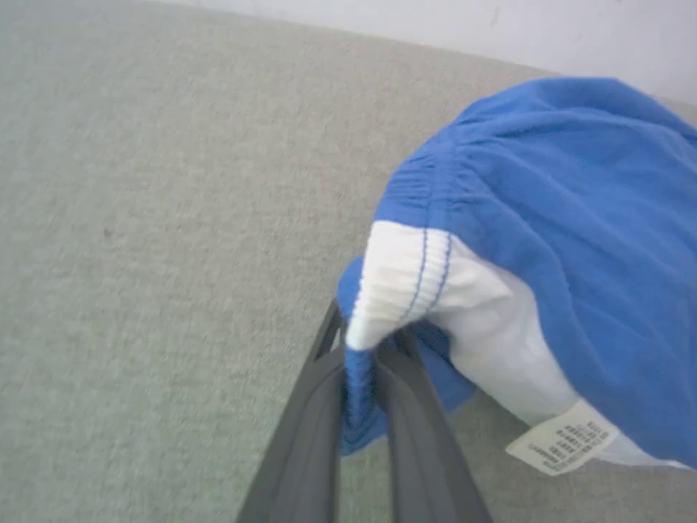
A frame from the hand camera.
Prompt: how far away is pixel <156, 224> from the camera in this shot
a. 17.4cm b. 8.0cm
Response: a.

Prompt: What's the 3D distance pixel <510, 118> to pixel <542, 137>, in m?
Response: 0.014m

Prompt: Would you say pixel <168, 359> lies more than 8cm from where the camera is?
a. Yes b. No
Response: a.

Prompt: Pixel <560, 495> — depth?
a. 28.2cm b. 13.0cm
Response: b.

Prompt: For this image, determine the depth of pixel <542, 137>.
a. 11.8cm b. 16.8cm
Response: a.

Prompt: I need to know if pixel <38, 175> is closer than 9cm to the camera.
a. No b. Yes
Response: a.

